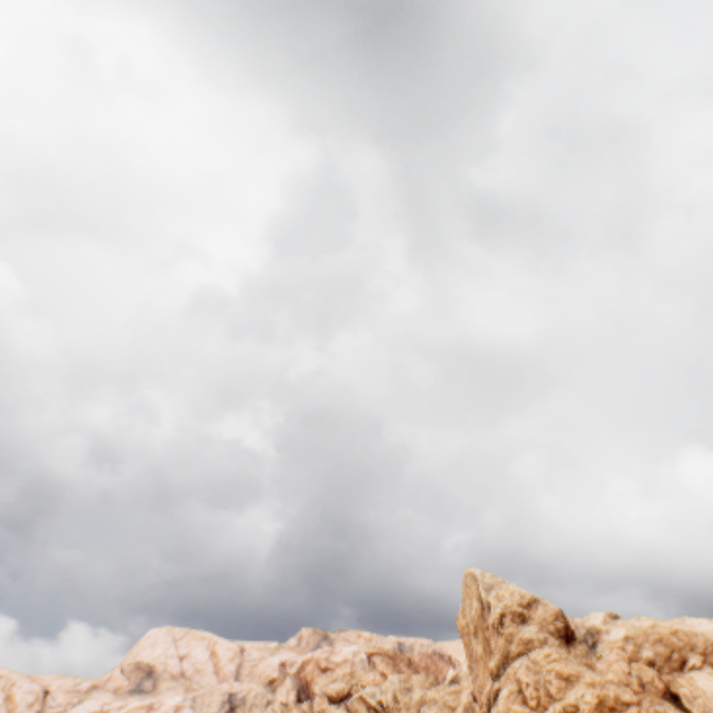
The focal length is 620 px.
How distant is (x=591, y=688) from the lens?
206 feet

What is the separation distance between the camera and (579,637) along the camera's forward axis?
7377 centimetres

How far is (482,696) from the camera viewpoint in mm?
69541

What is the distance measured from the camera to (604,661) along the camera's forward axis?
7017cm

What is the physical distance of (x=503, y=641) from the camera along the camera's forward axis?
7050 cm

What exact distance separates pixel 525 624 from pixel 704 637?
20699 millimetres

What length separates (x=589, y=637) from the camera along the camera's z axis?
75097mm

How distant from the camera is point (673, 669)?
227ft

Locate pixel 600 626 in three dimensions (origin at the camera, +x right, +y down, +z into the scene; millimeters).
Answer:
(29287, 32743, 74718)

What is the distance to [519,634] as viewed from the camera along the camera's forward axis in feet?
231

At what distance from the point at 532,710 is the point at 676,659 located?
1995 centimetres

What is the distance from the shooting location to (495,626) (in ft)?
235

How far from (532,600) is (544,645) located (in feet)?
16.6

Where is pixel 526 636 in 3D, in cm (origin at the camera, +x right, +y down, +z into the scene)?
(1904, 3137, 6978)

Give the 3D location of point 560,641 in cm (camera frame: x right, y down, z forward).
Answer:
(2314, 3269, 7107)
